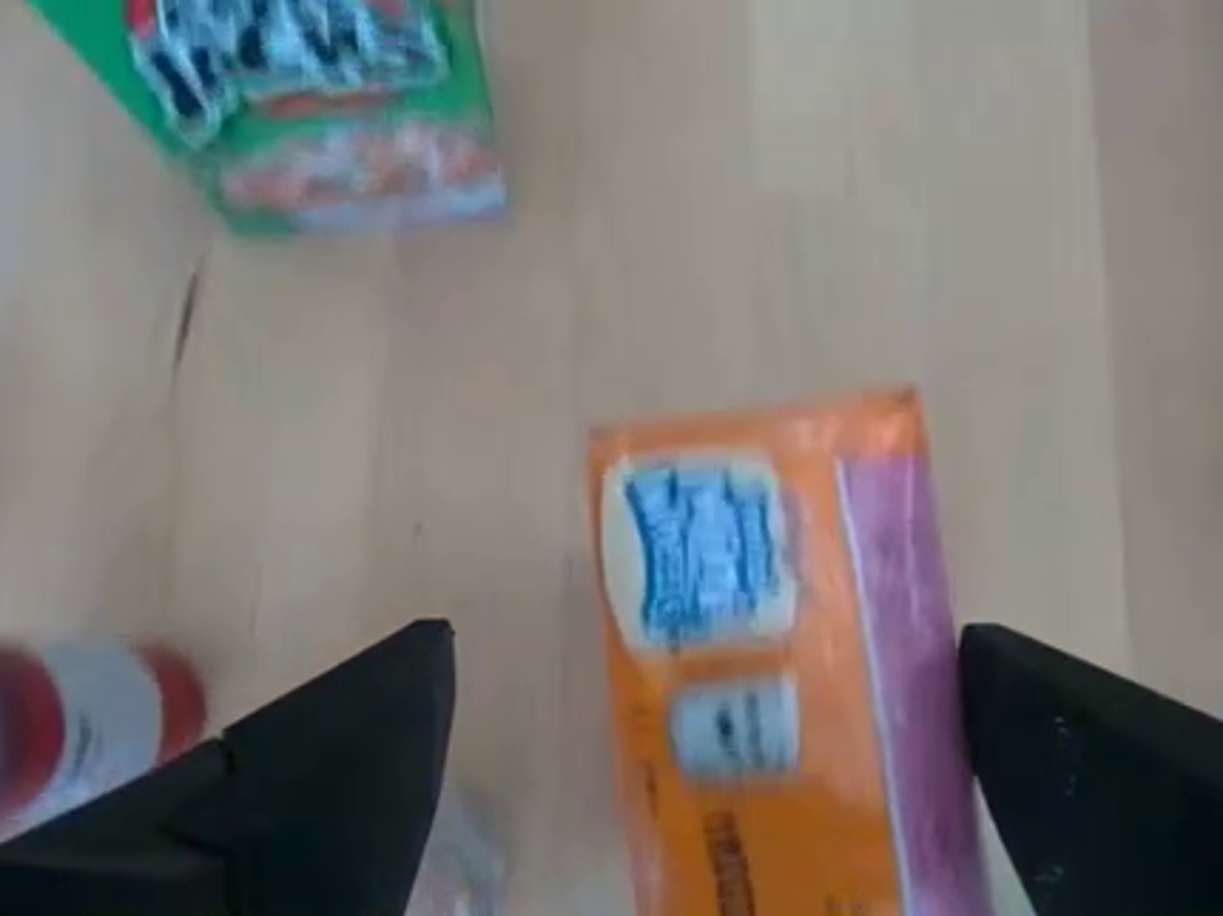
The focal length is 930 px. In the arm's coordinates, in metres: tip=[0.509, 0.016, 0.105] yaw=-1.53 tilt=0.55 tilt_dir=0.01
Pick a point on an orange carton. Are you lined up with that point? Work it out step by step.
Orange carton: pixel (777, 601)
Going straight down, the gripper lands at: (719, 663)
Offset right in the picture: about 0.006 m
Offset up in the picture: about 0.006 m
Picture right, in the arm's axes = (cos(yaw), sin(yaw)) = (cos(-1.53), sin(-1.53)) = (0.041, -0.999)
Picture up, in the arm's axes = (-sin(yaw), cos(yaw)) = (0.999, 0.041)
Move = offset right * picture right + offset up * picture up = 0.006 * (0.041, -0.999) + 0.006 * (0.999, 0.041) = (0.006, -0.006) m
New position = tip + move = (0.509, 0.016) + (0.006, -0.006) = (0.515, 0.010) m
Distance to move = sqrt(0.006^2 + (-0.006)^2) = 0.008 m
Lined up (within 0.02 m)? 0.008 < 0.02, so yes
